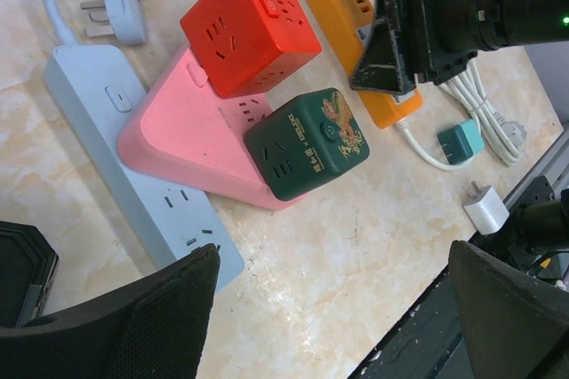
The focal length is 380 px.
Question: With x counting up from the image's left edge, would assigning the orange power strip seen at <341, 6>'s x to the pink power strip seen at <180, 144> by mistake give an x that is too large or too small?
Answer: Too large.

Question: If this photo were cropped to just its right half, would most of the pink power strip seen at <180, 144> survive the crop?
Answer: No.

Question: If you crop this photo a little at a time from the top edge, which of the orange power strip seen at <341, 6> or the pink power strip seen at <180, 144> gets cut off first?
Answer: The orange power strip.

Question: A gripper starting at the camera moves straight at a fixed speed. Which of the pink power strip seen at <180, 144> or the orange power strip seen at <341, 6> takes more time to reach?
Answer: The orange power strip.

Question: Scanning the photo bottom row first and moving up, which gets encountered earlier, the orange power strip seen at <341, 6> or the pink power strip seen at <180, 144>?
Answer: The pink power strip.

